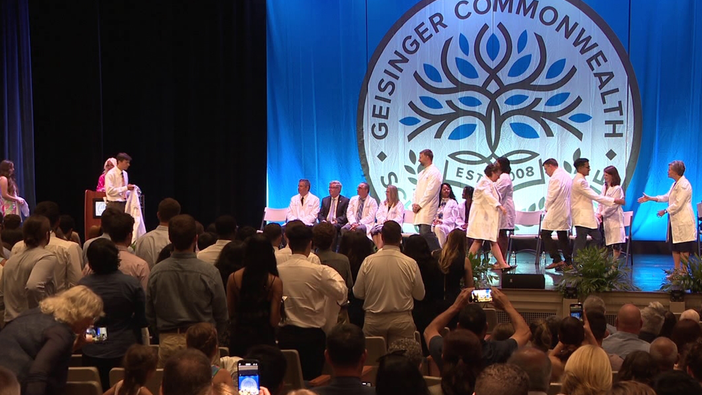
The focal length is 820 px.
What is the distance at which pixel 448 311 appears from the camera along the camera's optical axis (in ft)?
13.7

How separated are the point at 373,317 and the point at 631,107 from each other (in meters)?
7.85

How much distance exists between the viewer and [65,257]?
475 cm

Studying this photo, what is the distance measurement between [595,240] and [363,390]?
7956 mm

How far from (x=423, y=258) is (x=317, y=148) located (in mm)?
7862

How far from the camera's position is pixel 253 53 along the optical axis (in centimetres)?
1316

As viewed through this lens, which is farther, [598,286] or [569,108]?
[569,108]

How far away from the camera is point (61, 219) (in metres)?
6.24

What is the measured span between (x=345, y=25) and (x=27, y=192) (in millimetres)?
5279

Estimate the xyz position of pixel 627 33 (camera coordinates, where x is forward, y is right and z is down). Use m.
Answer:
(11.64, 3.97, -2.35)

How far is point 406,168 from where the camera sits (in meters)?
12.7

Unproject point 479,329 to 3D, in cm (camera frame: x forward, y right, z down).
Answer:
(384, 60, 62)

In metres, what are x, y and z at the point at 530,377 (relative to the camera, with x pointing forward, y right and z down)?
(3.12, 0.69, 0.69)

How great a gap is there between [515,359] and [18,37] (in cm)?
1019

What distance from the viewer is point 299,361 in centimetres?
426

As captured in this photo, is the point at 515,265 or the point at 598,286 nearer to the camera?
the point at 598,286

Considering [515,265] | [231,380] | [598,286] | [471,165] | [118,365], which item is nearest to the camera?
[231,380]

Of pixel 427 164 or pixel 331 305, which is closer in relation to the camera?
pixel 331 305

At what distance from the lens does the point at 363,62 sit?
1279 centimetres

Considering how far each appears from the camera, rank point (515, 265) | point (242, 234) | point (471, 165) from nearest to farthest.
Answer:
point (242, 234)
point (515, 265)
point (471, 165)

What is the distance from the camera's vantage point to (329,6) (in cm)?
1292

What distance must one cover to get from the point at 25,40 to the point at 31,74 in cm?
48

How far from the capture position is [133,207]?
436 inches
